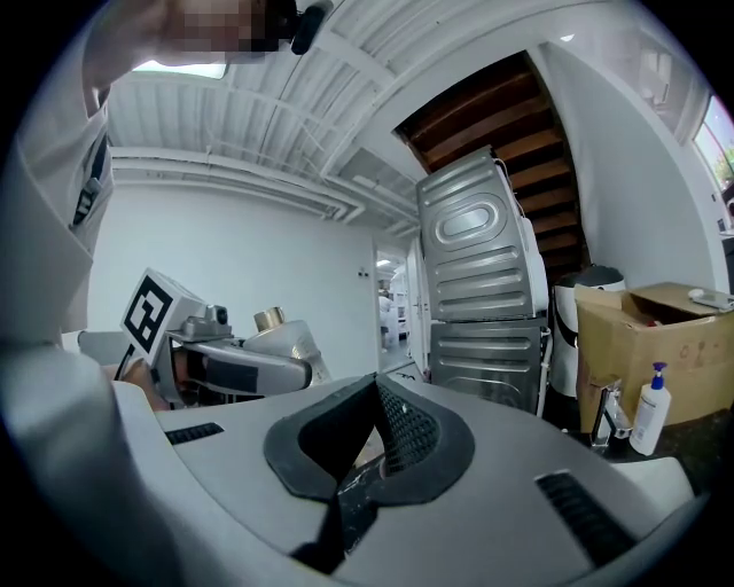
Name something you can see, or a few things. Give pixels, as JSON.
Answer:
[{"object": "bottle", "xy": [281, 337]}]

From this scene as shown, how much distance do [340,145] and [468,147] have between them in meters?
1.066

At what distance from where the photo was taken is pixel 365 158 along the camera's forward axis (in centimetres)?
160.9

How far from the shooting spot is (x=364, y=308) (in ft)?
7.706

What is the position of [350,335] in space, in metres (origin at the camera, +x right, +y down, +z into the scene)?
(-0.289, 0.573, 2.156)

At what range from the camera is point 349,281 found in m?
2.253

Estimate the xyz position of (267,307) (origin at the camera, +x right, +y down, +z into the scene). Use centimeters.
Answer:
(-105.9, 17.4, 158.0)

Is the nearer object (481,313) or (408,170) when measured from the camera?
(481,313)

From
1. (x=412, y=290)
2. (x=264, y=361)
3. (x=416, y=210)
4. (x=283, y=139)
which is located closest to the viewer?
(x=264, y=361)

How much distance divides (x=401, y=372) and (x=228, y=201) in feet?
10.661

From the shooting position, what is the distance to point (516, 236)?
0.559 meters

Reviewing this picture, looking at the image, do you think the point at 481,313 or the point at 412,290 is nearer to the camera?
the point at 481,313

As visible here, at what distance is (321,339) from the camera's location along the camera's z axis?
1.903 m

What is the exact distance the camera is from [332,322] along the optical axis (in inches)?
79.28

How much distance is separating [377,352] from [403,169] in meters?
2.317

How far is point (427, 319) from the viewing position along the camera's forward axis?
111.71 inches

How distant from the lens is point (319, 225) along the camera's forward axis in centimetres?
207.1

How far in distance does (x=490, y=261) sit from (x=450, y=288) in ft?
0.712
